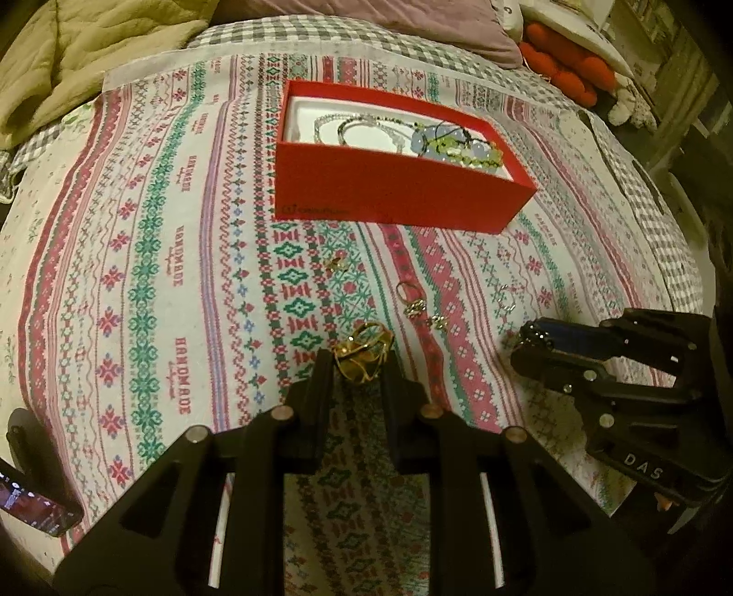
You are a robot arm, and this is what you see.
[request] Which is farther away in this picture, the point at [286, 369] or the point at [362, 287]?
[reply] the point at [362, 287]
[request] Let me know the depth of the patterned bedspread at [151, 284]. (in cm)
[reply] 13.5 cm
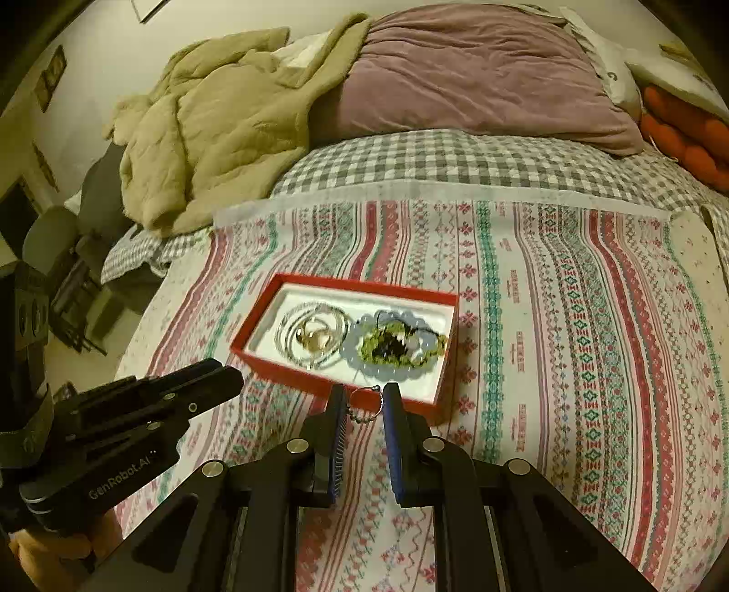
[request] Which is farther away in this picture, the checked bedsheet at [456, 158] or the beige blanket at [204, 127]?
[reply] the beige blanket
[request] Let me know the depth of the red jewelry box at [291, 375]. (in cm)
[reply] 21.8 cm
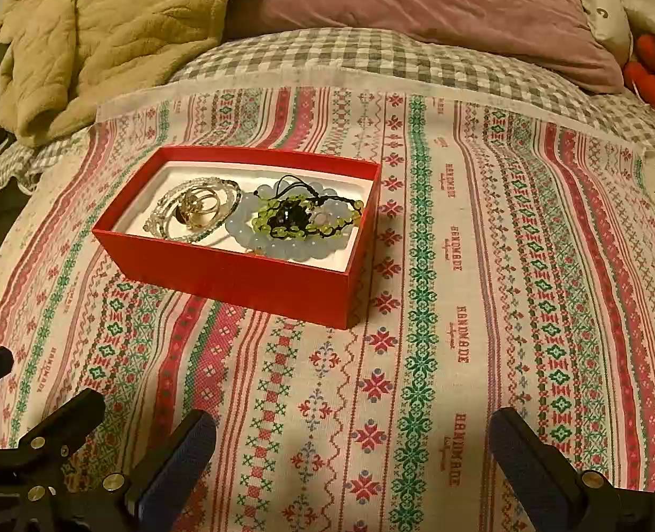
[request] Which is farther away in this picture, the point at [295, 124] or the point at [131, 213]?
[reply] the point at [295, 124]
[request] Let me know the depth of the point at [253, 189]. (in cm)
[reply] 21.8 cm
